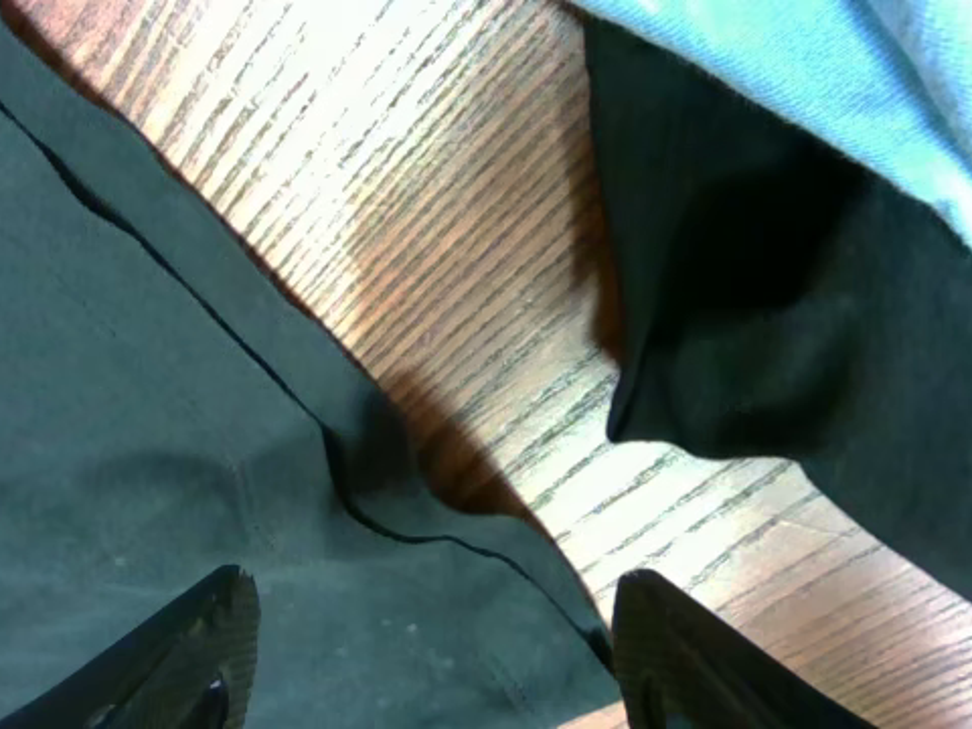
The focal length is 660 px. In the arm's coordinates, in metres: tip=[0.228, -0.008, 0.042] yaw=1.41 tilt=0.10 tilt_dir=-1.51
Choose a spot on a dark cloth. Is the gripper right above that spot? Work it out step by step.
Dark cloth: at (90, 428)
Spot straight below the gripper: (458, 420)
Error right in the image ≈ -0.083 m
Error up in the image ≈ -0.006 m
Image right, in the arm's axes = (cos(yaw), sin(yaw)) = (cos(1.41), sin(1.41)) = (0.160, 0.987)
Image up, in the arm's axes = (-sin(yaw), cos(yaw)) = (-0.987, 0.160)
Move = error right × image right + error up × image up = -0.083 × (0.160, 0.987) + (-0.006) × (-0.987, 0.160) = (-0.007, -0.083) m
New position = tip + move = (0.228, -0.008) + (-0.007, -0.083) = (0.221, -0.091) m
Length of the move = √((-0.007)² + (-0.083)²) = 0.083 m
Lined up (within 0.02 m)? 0.083 ≥ 0.02, so no
